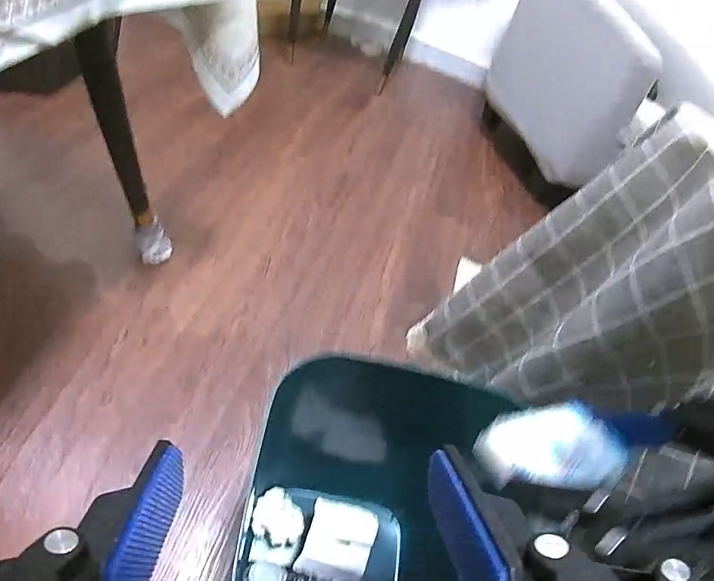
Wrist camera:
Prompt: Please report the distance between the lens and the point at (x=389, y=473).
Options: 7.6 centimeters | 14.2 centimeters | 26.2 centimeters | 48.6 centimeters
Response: 48.6 centimeters

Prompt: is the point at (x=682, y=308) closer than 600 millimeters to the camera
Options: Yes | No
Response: Yes

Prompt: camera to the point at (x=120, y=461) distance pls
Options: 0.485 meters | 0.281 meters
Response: 0.485 meters

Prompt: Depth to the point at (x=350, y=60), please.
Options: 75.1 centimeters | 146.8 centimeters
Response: 146.8 centimeters

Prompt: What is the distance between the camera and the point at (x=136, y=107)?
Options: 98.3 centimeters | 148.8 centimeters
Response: 98.3 centimeters

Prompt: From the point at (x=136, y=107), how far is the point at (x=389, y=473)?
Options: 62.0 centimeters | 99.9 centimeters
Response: 99.9 centimeters

